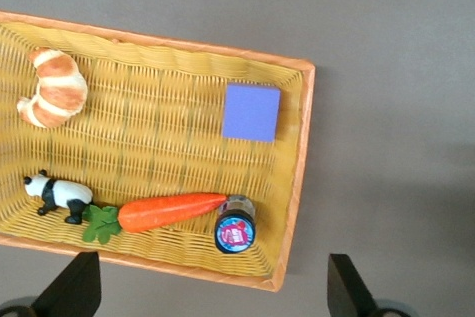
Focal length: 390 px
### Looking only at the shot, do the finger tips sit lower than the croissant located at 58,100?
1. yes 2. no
1. yes

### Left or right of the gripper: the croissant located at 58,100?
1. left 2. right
1. left

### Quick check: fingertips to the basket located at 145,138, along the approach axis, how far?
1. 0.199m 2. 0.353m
2. 0.353m

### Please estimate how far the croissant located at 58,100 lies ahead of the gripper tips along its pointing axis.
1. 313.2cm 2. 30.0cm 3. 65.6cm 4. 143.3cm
2. 30.0cm

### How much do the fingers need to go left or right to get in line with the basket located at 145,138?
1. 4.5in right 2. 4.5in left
2. 4.5in left

